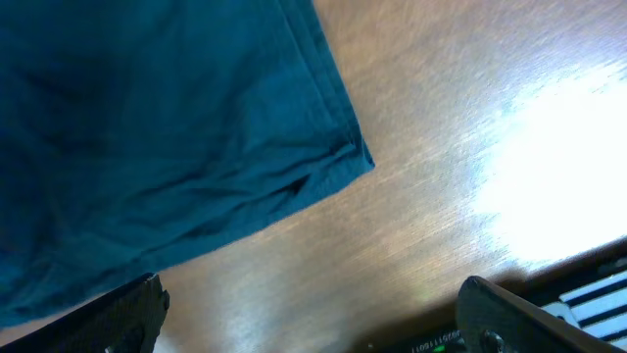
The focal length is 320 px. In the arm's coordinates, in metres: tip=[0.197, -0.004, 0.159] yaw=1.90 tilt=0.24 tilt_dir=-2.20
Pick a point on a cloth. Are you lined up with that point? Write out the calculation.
Cloth: at (179, 127)
Where the gripper would land: (339, 174)
Offset right in the image ~ -0.134 m
Offset up in the image ~ 0.033 m
Image right, in the arm's axes = (cos(yaw), sin(yaw)) = (cos(1.90), sin(1.90)) = (-0.323, 0.946)
Image up, in the arm's axes = (-sin(yaw), cos(yaw)) = (-0.946, -0.323)
Move = offset right * image right + offset up * image up = -0.134 * (-0.323, 0.946) + 0.033 * (-0.946, -0.323) = (0.012, -0.137) m
Goal = tip + move = (0.197, -0.004) + (0.012, -0.137) = (0.209, -0.141) m
Length of the move = sqrt(0.012**2 + (-0.137)**2) = 0.138 m
Lined up (within 0.02 m)? 0.138 >= 0.02, so no
